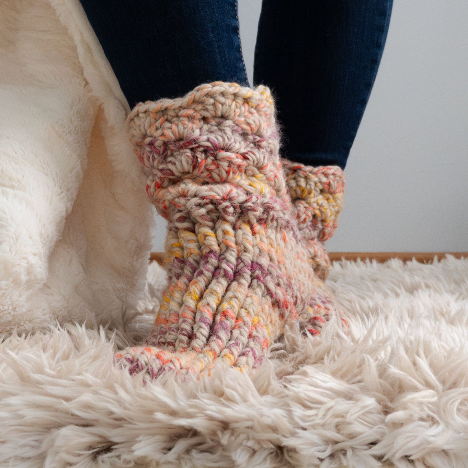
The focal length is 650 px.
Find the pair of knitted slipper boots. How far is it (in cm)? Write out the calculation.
Location: (232, 231)
Endpoints: (225, 84), (236, 367)
Apparent span = sqrt((236 - 225)**2 + (367 - 84)**2) = 283 px
Physical span ~ 23.0 cm
Depth = focal length * physical span / apparent span = 650 * 23.0 / 283 = 52.8 cm
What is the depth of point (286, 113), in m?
0.67
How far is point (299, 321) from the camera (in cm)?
58.0
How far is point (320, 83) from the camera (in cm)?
63.7
